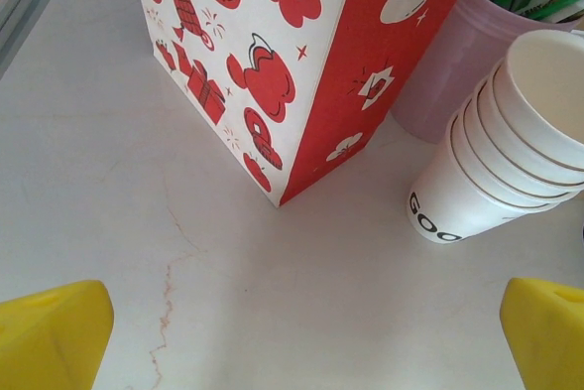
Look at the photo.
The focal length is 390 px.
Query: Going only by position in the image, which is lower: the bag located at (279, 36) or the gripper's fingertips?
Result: the gripper's fingertips
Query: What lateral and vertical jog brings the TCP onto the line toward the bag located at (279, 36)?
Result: left by 0.5 in / up by 1.6 in
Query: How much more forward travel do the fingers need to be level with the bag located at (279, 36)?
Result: ~5.3 in
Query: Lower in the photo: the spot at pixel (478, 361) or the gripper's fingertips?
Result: the spot at pixel (478, 361)
